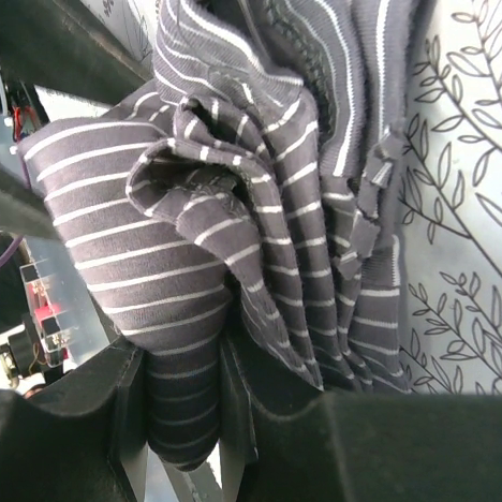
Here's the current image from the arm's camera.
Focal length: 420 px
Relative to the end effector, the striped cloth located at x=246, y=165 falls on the right.
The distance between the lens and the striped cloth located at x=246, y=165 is 9cm.
